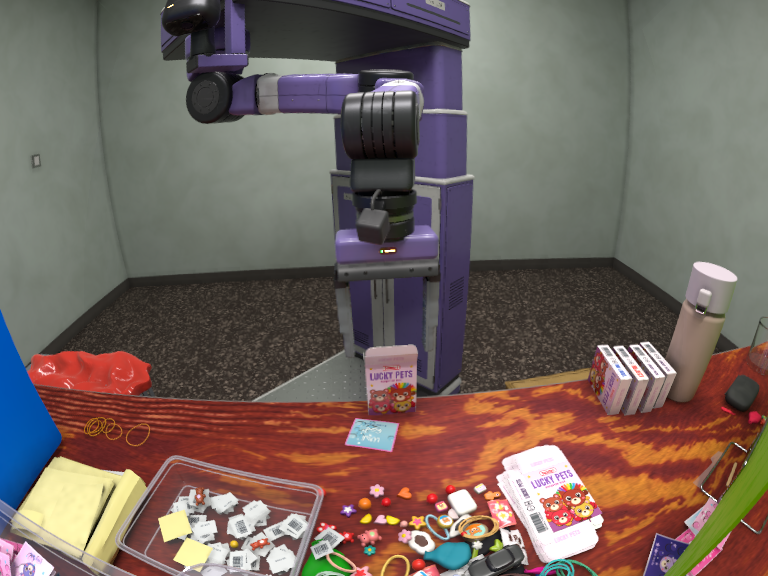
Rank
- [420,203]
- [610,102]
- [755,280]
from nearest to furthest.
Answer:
[420,203]
[755,280]
[610,102]

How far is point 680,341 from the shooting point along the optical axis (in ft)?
1.47

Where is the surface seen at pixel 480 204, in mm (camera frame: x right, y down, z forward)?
(720, -623, 2746)

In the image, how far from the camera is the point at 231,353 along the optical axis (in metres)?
1.96

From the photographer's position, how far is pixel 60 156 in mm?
1883

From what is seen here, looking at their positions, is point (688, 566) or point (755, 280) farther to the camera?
point (755, 280)

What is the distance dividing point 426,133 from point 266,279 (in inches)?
86.18

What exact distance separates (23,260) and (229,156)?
5.322 ft

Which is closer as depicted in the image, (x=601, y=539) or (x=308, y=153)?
(x=601, y=539)

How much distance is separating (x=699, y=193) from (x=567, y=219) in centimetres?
112.7

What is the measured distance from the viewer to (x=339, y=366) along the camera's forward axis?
1539 millimetres

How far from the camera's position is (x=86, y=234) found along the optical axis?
89.00 inches

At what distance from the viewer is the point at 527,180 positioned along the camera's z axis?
267.9cm

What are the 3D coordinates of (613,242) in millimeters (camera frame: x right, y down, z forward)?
(2001, -397, 2909)

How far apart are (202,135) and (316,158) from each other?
2.902ft

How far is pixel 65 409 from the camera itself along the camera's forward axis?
0.47 meters

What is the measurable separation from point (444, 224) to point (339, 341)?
1.18 m

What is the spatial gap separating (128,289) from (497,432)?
3.36 m

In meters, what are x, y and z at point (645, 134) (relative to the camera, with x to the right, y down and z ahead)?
(2.024, -1.188, 2.314)

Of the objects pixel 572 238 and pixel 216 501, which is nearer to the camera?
pixel 216 501

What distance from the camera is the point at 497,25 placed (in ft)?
7.20

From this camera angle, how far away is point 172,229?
270.0 cm

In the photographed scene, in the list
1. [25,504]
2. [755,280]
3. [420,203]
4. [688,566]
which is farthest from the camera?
[755,280]
